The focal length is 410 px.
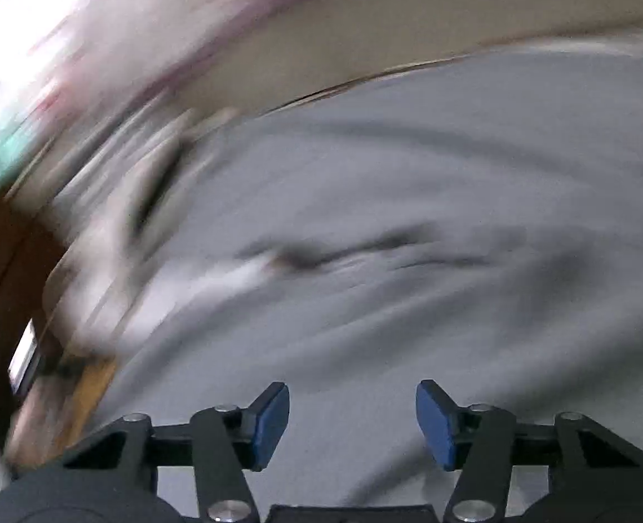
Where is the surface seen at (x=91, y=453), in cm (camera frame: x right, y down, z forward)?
(-5.2, 4.1, 7.3)

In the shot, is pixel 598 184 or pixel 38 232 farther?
pixel 38 232

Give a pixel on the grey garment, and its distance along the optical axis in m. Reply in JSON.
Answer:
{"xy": [467, 218], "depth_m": 0.314}

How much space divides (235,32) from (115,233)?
426mm

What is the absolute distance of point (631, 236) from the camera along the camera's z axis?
0.718ft

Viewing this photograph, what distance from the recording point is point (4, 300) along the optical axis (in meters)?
0.86

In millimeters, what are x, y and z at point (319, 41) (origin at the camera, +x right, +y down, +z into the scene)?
(-8, -347, 584)

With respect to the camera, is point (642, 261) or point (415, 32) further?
point (415, 32)

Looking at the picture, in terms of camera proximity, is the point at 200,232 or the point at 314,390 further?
the point at 200,232

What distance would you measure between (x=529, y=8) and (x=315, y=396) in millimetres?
485

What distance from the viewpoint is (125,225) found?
2.428 feet

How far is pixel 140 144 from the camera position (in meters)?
0.77

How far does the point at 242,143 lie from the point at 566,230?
65.0 cm

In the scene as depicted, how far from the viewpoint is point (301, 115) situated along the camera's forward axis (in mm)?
647

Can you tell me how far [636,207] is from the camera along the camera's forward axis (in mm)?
225

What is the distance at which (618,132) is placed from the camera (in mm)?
260

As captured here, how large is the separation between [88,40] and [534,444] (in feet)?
3.79

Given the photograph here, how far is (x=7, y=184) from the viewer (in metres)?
1.02
